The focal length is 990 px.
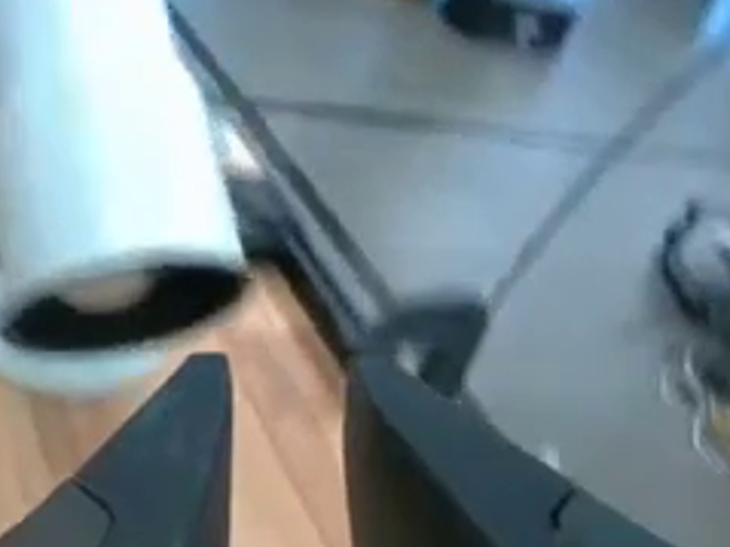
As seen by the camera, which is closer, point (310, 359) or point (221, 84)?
point (310, 359)

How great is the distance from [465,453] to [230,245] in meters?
0.313

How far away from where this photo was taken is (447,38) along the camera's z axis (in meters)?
4.126

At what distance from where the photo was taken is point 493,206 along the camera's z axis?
296.6cm

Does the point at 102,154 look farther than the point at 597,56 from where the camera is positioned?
No

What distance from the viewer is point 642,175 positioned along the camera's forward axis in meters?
3.608

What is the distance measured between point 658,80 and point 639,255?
1853mm

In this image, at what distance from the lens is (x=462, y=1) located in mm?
4115

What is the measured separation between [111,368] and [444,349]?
7.58 inches

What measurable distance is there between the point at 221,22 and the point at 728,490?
7.219ft

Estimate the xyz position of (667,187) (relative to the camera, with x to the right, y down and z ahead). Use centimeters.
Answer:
(100.3, -28.7, 357.2)

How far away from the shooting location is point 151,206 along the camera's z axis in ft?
1.215

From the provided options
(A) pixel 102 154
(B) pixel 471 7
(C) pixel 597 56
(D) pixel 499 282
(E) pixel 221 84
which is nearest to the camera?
(A) pixel 102 154

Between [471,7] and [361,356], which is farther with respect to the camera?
[471,7]

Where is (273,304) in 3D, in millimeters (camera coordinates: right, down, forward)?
(-54, 18, 573)

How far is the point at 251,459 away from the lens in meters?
0.459

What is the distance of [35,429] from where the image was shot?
421 millimetres

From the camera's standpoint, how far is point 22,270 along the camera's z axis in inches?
14.48

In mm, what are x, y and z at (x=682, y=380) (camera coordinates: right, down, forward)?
(747, 259, 2523)

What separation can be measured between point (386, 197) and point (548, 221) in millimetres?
534

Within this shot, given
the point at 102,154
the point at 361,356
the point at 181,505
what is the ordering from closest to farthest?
the point at 181,505 → the point at 102,154 → the point at 361,356

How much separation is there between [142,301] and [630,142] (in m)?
3.616

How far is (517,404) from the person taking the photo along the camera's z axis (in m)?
2.181
